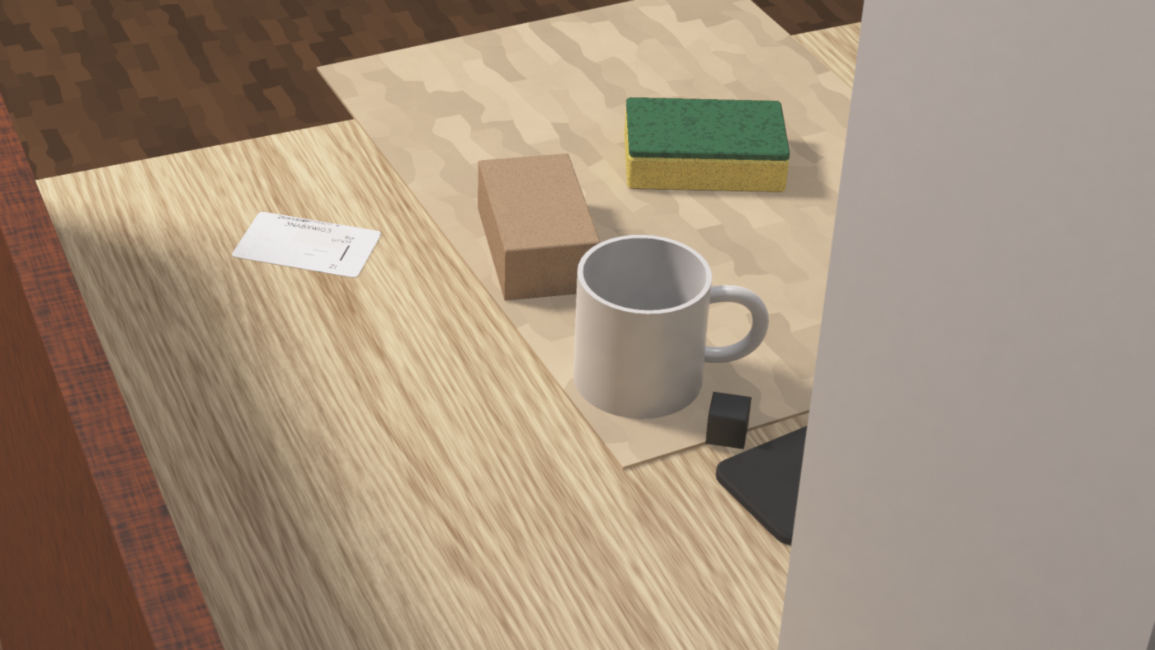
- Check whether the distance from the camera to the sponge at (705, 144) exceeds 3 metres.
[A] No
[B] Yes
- [A]
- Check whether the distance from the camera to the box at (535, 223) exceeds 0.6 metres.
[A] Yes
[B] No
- [A]
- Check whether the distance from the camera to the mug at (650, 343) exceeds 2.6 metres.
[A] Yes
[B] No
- [B]
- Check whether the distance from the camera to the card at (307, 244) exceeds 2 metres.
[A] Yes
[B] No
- [B]
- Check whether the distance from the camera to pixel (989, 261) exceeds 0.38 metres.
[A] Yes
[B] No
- [A]
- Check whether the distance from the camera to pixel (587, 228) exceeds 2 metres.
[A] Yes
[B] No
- [B]
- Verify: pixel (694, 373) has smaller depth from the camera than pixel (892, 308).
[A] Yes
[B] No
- [B]
